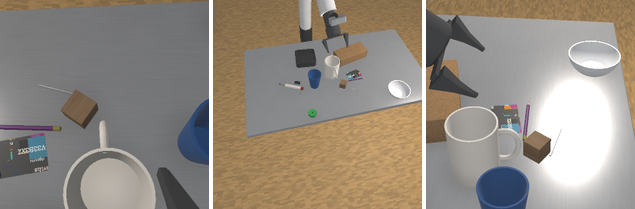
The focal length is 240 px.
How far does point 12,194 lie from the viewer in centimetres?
32.3

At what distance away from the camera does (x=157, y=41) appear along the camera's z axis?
1.248ft

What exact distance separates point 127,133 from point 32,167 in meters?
0.143

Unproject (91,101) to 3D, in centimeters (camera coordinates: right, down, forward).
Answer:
(-1.8, -0.4, 32.0)

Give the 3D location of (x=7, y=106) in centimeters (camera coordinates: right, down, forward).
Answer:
(-15.0, 0.4, 36.0)

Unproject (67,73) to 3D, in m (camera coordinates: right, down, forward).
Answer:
(-0.058, -0.048, 0.372)

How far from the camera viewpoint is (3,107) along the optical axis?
36.0 centimetres

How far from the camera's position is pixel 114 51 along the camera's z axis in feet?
1.243

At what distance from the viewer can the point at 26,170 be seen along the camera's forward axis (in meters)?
0.331

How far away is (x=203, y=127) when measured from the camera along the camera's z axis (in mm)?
337

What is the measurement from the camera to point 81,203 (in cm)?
29.8

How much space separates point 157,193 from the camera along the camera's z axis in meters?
0.319

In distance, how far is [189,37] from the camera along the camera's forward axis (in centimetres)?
38.0
